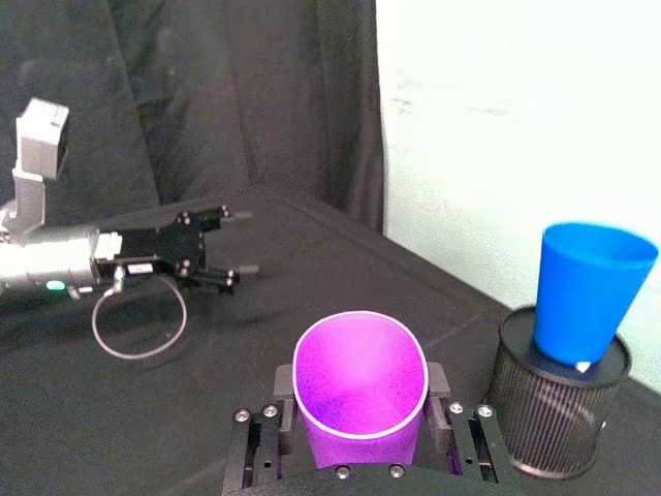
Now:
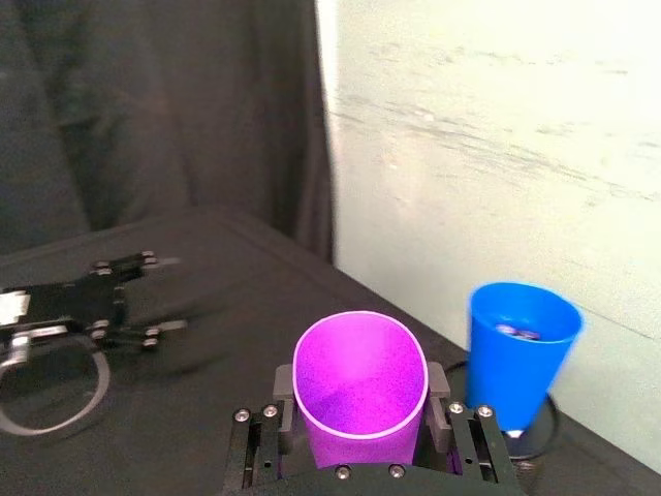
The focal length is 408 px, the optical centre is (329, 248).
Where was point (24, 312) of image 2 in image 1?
[120, 251]
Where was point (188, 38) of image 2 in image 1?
[254, 23]
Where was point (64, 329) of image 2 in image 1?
[153, 268]
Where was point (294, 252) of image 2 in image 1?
[351, 226]
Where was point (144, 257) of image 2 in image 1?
[222, 211]
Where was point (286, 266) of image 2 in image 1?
[343, 237]
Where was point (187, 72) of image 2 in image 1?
[252, 56]
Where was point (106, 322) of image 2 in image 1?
[189, 263]
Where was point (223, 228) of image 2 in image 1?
[281, 204]
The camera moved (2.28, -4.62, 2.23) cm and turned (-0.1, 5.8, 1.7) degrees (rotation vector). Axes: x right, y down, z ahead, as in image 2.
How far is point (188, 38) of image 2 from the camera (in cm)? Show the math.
Same point in image 1: (254, 23)
Lens distortion: small
Without the rotation = (254, 23) rotated by (0.1, -5.8, -1.7) degrees = (203, 19)
Disparity in y = 19 − 38 = -19 px
Pixels from centre = 19 − 248 = -229 px
Depth = (focal length × move down − pixels from centre × move ahead) / disparity = (408 × (-4.62) − (-229) × 2.23) / (-19) = (-1884.96 − (-510.67)) / (-19) = -1374.29 / (-19) = 72.3 cm
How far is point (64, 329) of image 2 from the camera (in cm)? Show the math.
Same point in image 1: (153, 268)
Lens distortion: small
Without the rotation = (153, 268) rotated by (0.1, -5.8, -1.7) degrees = (102, 274)
Disparity in y = 274 − 329 = -55 px
Pixels from centre = 274 − 248 = 26 px
Depth = (focal length × move down − pixels from centre × move ahead) / disparity = (408 × (-4.62) − 26 × 2.23) / (-55) = (-1884.96 − 57.98) / (-55) = -1942.94 / (-55) = 35.3 cm
